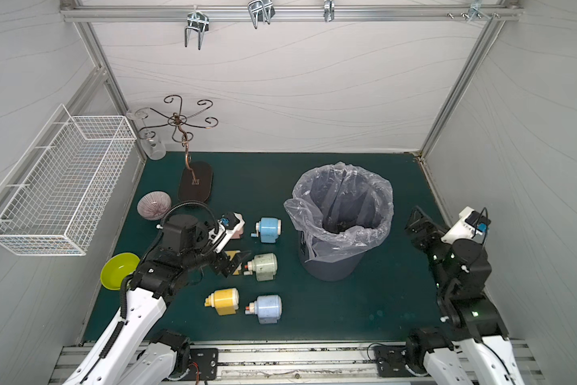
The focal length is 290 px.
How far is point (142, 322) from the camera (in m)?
0.481
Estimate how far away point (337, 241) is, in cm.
66.0
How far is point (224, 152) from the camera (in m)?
1.313
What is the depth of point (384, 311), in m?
0.837
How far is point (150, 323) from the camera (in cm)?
50.2
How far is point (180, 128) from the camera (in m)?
0.913
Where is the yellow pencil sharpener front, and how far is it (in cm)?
(226, 301), 78.1 cm
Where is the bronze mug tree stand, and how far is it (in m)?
(195, 181), 1.114 m
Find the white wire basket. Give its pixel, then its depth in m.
(53, 203), 0.694 m
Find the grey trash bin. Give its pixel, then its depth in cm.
(336, 269), 89.8 cm
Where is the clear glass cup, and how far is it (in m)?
(154, 148), 1.019 m
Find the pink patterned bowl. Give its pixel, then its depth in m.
(152, 202), 1.043 m
